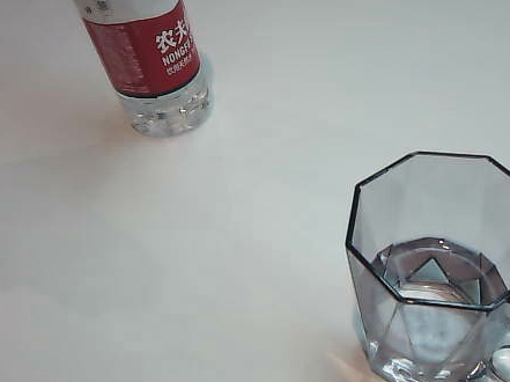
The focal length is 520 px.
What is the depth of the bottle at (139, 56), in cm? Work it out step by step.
True size ≈ 6.2 cm
Endpoints: (104, 69), (194, 38)
Apparent size = √((194 - 104)² + (69 - 38)²) = 95 px
Distance from the camera = focal length · true size / apparent size = 520 · 6.2 / 95 = 33.9 cm
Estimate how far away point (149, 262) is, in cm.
32.4
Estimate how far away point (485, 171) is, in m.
0.222
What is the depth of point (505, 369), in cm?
26.8
